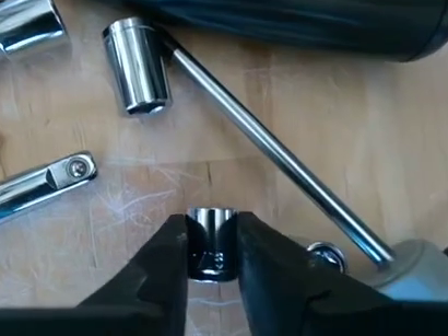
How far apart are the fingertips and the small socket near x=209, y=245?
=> 10 millimetres
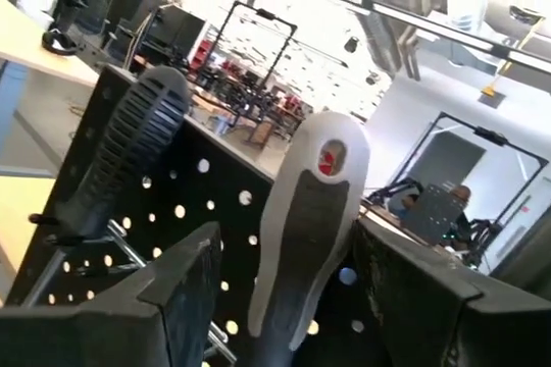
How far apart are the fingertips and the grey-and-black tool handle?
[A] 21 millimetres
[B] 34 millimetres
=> A
